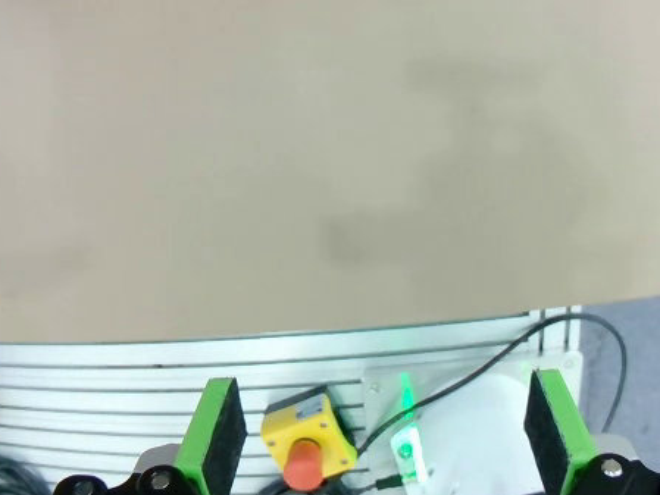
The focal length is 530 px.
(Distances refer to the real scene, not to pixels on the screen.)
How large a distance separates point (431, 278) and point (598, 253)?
0.430 ft

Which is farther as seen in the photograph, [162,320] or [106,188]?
[162,320]

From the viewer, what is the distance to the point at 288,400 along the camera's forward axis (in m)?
0.557

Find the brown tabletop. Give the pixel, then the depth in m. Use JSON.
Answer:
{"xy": [349, 93], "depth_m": 0.339}

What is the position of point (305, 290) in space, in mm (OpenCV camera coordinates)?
(-18, 30, 378)

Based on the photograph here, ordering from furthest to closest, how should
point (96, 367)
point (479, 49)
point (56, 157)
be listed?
point (96, 367) > point (56, 157) > point (479, 49)

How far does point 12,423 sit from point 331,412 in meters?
0.429

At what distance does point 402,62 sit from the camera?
0.333 metres

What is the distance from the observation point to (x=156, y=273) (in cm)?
37.6

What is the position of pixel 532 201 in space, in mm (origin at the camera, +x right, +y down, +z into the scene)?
(142, -32, 356)

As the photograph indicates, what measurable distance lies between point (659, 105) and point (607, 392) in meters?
1.330

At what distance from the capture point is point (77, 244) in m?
0.372

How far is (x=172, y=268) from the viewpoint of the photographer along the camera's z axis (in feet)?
1.230

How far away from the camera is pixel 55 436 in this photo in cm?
58.6

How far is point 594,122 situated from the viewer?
339 mm

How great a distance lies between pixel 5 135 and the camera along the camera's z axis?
0.350 m

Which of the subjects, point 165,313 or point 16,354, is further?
point 16,354

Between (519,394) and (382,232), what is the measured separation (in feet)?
0.898
